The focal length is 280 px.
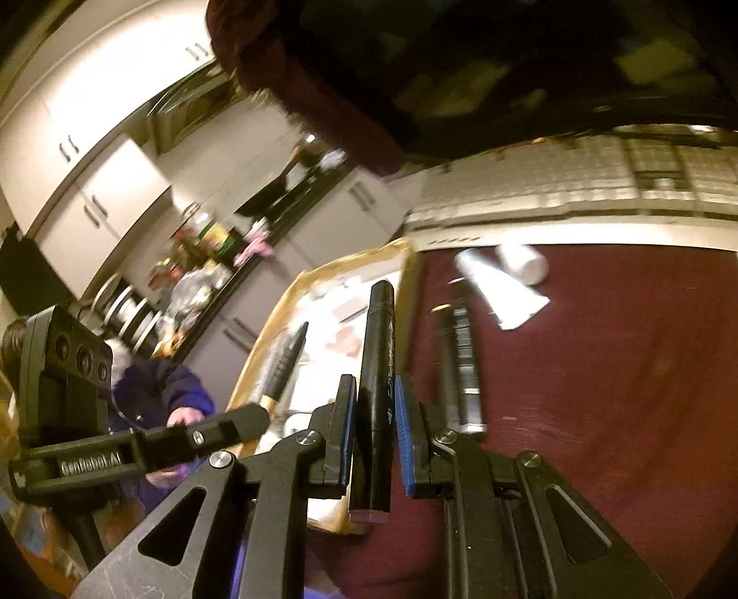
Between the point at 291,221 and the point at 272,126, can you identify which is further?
the point at 272,126

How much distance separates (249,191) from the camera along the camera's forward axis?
130.8 cm

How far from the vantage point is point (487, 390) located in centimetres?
17.2

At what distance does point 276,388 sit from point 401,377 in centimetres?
9.0

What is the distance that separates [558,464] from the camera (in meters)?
0.11

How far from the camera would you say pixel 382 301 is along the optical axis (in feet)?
0.51

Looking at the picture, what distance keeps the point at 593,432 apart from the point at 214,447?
206mm

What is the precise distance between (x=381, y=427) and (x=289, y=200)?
4.225ft

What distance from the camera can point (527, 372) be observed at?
16.1 centimetres

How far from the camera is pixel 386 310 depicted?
0.494ft

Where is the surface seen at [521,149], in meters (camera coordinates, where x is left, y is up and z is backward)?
(-0.183, 0.198, -0.269)

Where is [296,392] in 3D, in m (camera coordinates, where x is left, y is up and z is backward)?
(0.066, -0.071, -0.239)

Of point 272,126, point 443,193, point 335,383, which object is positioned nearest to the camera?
point 335,383

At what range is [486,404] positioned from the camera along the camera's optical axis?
0.17m

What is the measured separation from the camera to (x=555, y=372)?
14.7cm

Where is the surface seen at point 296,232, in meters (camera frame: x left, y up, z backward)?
(0.281, 0.300, -1.013)

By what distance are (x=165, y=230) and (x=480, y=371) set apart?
143.5 cm

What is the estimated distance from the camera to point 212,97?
3.085 ft

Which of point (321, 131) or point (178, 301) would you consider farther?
point (178, 301)

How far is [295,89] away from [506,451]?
17.52 inches

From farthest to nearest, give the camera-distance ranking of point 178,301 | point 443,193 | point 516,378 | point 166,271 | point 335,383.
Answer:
1. point 166,271
2. point 178,301
3. point 443,193
4. point 335,383
5. point 516,378

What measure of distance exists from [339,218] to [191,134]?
1006mm

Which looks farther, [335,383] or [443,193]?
[443,193]
